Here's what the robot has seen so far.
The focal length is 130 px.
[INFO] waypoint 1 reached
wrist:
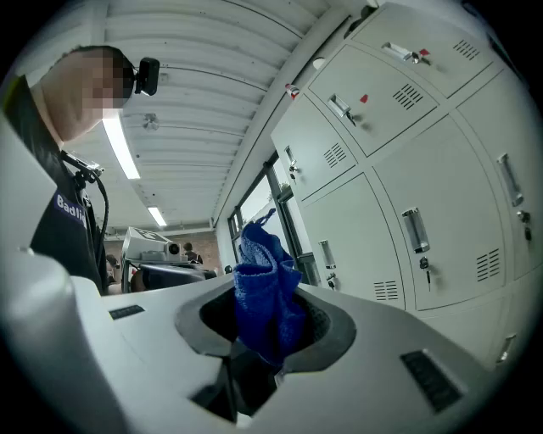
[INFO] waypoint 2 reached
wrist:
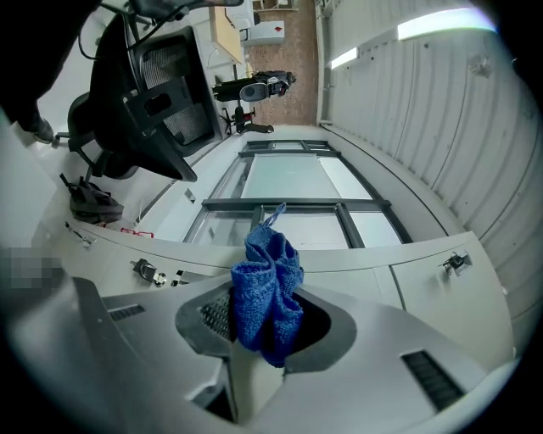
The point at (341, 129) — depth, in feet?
Close to 8.6 feet.

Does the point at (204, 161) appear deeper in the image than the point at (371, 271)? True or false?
true

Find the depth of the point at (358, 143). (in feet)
6.1 feet.

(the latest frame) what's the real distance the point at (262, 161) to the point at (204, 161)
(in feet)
approx 3.5 feet

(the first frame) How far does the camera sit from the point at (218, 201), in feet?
Approximately 10.7 feet.

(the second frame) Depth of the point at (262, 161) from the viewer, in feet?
Looks like 7.7 feet.

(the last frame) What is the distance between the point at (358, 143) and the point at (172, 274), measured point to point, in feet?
Around 9.1 feet, point to point.

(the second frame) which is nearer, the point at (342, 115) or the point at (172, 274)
I'd say the point at (172, 274).

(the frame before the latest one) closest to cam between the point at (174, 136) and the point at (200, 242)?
The point at (174, 136).

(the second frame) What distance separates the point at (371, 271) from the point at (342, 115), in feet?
I'd say 12.3 feet.

